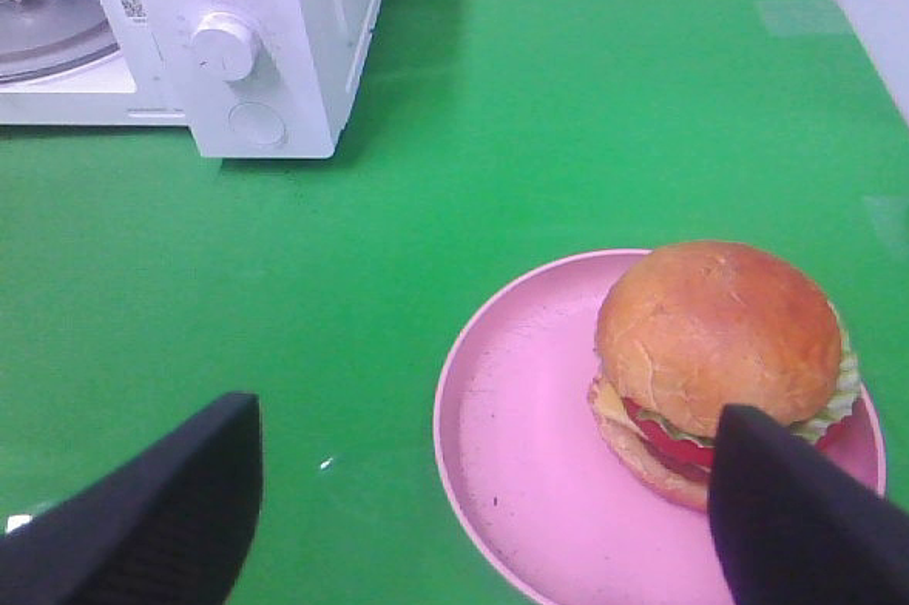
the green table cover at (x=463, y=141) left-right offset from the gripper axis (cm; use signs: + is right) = -1.8
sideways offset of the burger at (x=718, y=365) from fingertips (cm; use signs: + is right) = 8.9
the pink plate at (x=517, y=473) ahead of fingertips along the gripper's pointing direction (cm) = 21.5
